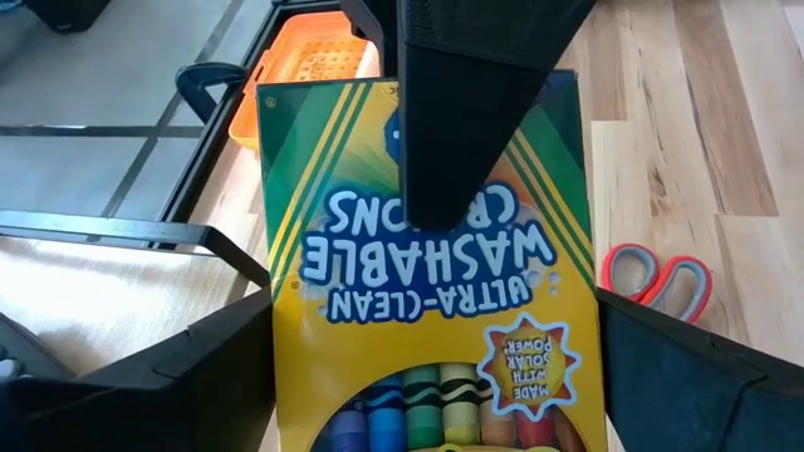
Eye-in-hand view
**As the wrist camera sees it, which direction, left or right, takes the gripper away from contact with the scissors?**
Left.

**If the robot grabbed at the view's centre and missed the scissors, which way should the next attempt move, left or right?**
Right.

